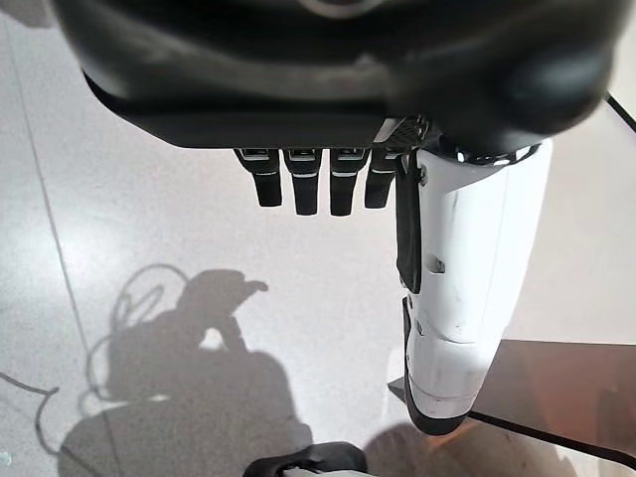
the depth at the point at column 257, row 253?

58.7 cm.

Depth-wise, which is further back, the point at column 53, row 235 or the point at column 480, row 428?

The point at column 480, row 428.

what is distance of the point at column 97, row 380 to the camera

44.5 cm.

